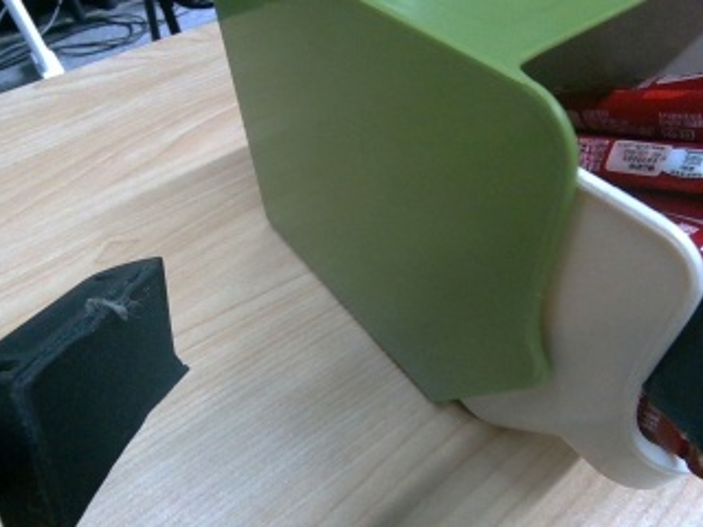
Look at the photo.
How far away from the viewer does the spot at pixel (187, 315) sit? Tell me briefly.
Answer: About 204 mm.
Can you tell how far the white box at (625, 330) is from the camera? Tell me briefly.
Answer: Maybe 75 mm.
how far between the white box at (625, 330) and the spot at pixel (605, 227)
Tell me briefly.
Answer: ~18 mm
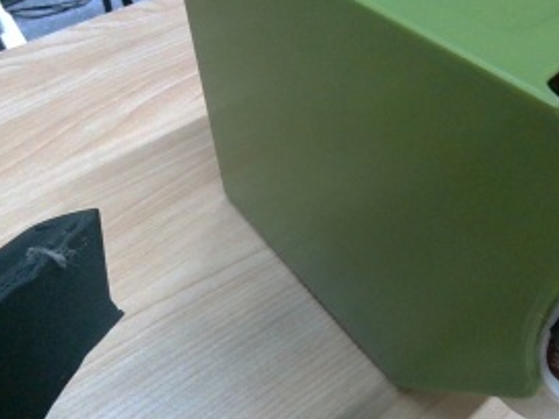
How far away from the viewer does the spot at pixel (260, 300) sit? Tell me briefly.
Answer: About 188 mm.
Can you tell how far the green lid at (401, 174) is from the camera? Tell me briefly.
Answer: Maybe 99 mm.
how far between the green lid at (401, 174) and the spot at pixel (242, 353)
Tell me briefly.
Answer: ~107 mm
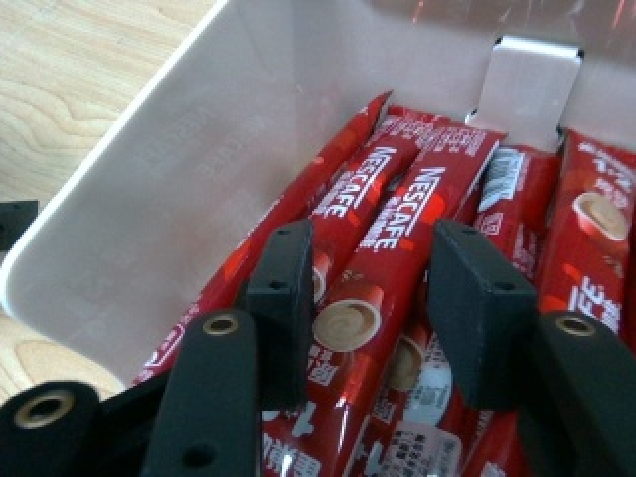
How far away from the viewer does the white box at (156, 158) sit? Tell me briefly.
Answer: About 94 mm.
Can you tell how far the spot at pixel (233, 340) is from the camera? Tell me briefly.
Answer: Maybe 64 mm.
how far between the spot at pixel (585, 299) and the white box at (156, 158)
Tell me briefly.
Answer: ~99 mm
